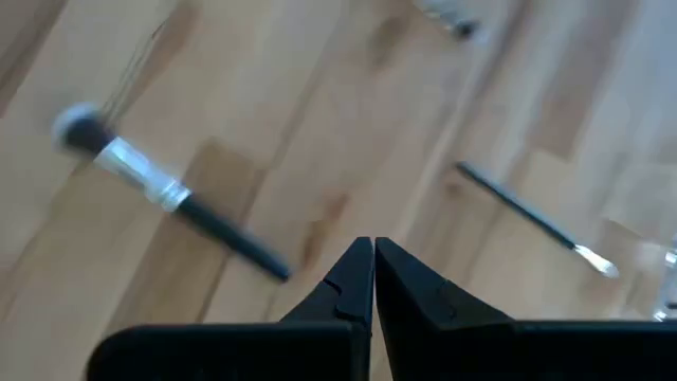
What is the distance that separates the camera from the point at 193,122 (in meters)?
0.186

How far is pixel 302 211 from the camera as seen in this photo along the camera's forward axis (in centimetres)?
19.9

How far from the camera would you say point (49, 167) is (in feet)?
0.567

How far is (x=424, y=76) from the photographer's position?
213 mm

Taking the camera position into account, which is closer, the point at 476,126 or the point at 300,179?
the point at 300,179

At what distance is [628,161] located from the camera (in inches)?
9.71

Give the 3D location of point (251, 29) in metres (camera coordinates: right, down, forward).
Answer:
(-0.052, -0.091, 0.192)

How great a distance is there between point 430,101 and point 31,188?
0.729ft

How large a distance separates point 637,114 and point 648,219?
0.077 meters

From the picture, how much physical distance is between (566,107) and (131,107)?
10.67 inches

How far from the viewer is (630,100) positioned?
0.246 meters

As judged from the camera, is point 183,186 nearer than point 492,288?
Yes

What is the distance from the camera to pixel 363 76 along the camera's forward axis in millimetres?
205

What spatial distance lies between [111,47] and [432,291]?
200 mm

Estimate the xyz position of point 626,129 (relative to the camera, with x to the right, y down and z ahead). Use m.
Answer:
(0.203, -0.045, 0.246)

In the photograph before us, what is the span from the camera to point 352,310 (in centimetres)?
6.2

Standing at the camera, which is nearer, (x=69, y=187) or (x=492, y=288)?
(x=69, y=187)

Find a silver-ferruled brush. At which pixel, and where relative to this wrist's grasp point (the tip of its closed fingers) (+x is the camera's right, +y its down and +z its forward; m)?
[169, 196], offset (-0.102, -0.016, 0.070)
